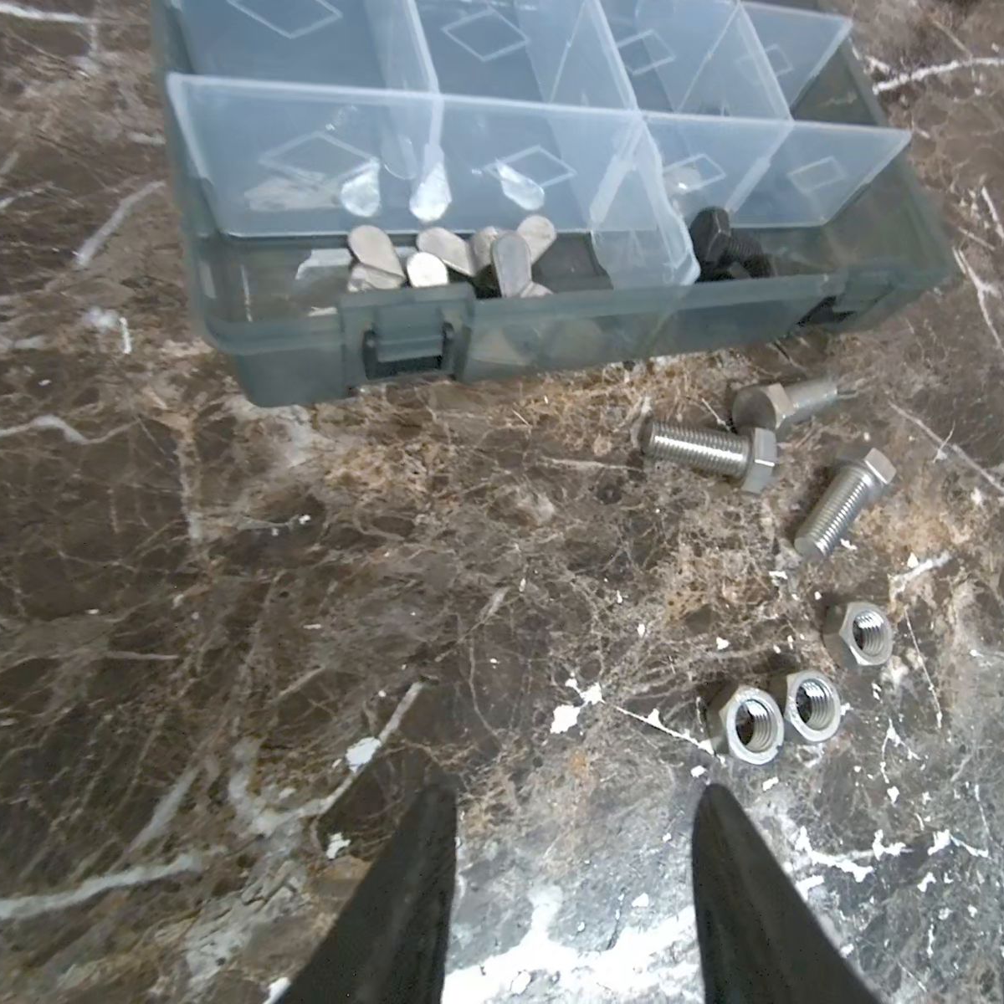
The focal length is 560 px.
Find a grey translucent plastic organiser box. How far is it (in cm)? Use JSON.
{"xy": [615, 116], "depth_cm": 19.6}
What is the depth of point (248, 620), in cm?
16.9
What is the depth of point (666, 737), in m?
0.198
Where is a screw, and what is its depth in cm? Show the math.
Position in the image: (866, 472)
Edges: (811, 558), (879, 451)
Apparent size = √((879 - 811)² + (558 - 451)²) = 127 px
Actual size ≈ 5.3 cm
Distance from the camera = focal length · actual size / apparent size = 560 · 5.3 / 127 = 23.4 cm
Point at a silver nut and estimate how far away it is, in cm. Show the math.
Position in the image: (860, 632)
Edges: (822, 635), (893, 635)
Apparent size = 893 - 822 = 71 px
Actual size ≈ 2.9 cm
Distance from the camera = focal length · actual size / apparent size = 560 · 2.9 / 71 = 22.9 cm
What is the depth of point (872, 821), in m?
0.214
